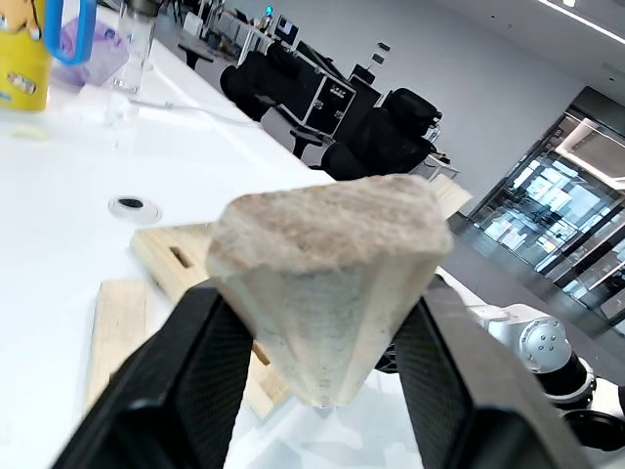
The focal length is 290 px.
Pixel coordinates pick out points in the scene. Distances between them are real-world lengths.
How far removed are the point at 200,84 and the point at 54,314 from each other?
951mm

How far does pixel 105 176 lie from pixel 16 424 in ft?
1.07

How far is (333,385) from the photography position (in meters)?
0.11

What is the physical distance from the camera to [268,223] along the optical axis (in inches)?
2.51

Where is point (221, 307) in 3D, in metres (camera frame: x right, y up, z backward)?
(-0.023, -0.012, -0.071)

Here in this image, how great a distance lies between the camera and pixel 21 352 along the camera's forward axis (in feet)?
0.70

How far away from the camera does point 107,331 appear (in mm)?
240

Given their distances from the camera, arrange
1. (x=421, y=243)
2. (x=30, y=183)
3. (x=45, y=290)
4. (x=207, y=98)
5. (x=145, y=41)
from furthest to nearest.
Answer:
(x=207, y=98)
(x=145, y=41)
(x=30, y=183)
(x=45, y=290)
(x=421, y=243)

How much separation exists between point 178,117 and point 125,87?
4.45 inches

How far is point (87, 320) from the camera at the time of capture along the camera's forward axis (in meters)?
0.25

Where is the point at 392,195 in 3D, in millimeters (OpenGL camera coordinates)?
(16, 13, -64)

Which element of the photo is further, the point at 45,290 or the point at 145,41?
the point at 145,41

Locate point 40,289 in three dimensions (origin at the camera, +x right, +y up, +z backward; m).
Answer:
(-0.238, -0.029, -0.252)

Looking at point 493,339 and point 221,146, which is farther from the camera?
point 221,146

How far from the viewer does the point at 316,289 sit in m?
0.06

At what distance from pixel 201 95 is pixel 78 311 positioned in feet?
2.75

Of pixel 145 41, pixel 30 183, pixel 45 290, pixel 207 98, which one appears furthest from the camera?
pixel 207 98

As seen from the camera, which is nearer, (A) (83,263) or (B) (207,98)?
(A) (83,263)

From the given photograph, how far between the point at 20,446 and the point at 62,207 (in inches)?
9.90

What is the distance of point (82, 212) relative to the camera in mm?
339

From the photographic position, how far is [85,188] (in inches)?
14.59

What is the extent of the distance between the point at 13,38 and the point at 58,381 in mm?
443

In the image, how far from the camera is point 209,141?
0.68 m
